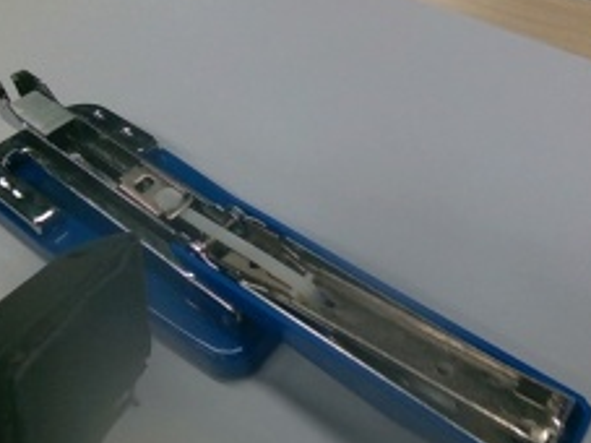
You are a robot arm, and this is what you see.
What's the depth of point (251, 290) in this frame (mm)? Digits only.
=> 150
How much further away from here is point (157, 95) than point (545, 191) (mm)? Digits only.
=> 54
Which is closest to the camera between point (456, 82) and point (243, 332)?
=> point (243, 332)
If I'm looking through this camera, how far away is point (53, 246) (mm)? Digits only.
=> 195
How far off is point (545, 191) from point (456, 82) (mm)? Digits only.
=> 73
How far back from the lens is point (589, 87) (mm)? Digits only.
=> 246
